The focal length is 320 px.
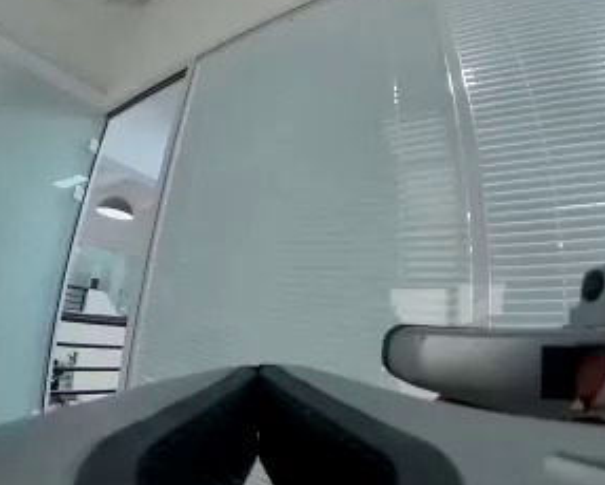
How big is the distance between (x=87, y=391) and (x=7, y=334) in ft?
3.022

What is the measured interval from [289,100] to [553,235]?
83.8cm

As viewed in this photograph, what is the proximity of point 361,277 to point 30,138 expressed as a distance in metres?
1.943

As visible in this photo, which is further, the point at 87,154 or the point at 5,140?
the point at 87,154

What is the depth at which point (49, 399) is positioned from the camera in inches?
59.76

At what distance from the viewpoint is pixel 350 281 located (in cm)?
78.2

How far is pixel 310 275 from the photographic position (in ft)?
2.740

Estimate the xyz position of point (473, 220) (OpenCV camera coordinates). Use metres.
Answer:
(0.378, -0.044, 0.677)

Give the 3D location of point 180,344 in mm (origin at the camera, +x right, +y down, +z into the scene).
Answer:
(-396, 346, 990)

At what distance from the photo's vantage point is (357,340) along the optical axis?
2.431 feet

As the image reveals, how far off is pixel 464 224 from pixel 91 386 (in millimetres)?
2642

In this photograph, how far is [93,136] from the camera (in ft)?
5.810

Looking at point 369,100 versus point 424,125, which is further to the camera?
point 369,100

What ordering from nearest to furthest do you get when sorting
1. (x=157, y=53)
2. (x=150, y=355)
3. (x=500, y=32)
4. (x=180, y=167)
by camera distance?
(x=500, y=32) → (x=150, y=355) → (x=180, y=167) → (x=157, y=53)

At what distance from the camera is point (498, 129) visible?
678 millimetres

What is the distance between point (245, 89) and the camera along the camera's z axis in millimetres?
1128

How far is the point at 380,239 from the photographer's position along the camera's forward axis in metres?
0.771

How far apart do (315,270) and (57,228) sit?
1.687 meters

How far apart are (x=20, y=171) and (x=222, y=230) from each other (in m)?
1.415

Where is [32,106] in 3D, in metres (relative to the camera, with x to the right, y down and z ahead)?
(-1.581, -0.792, 1.385)

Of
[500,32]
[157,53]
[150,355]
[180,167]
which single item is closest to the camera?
[500,32]

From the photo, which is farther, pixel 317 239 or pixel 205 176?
pixel 205 176

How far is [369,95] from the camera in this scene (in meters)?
0.866
